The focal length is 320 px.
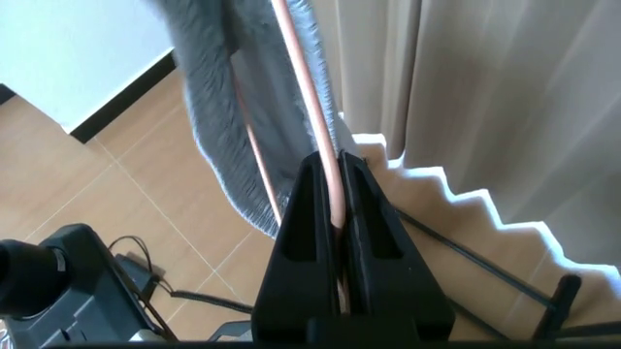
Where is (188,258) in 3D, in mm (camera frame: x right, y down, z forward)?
(-470, 324, 1230)

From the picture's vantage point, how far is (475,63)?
710mm

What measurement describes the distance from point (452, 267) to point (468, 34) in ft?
2.242

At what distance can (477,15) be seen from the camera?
61.1 centimetres

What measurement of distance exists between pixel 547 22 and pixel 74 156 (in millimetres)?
1955

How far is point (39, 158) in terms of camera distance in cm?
166.9

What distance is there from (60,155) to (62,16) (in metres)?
0.693

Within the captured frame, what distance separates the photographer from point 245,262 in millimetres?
1172

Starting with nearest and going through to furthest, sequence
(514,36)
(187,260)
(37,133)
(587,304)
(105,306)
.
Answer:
(105,306) → (514,36) → (587,304) → (187,260) → (37,133)

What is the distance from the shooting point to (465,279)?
965 mm

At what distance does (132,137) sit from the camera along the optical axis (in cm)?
158.1

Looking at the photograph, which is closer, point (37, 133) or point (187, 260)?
point (187, 260)

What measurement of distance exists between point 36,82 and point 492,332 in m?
2.027

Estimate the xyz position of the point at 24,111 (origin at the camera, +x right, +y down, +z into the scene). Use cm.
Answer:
(-170.4, -38.2, 186.8)

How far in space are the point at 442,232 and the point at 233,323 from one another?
27.72 inches

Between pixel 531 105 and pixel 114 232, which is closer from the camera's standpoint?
pixel 531 105

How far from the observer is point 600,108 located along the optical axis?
0.627m

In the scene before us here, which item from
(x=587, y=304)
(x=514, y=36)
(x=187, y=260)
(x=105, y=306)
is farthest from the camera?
(x=187, y=260)

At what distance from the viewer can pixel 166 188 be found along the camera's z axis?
4.586 feet

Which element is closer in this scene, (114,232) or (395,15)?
(395,15)

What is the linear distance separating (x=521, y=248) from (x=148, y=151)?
1.565 metres

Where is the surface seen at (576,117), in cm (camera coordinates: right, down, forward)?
(58.1, -12.6, 67.9)

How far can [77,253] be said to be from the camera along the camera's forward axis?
42.7 centimetres
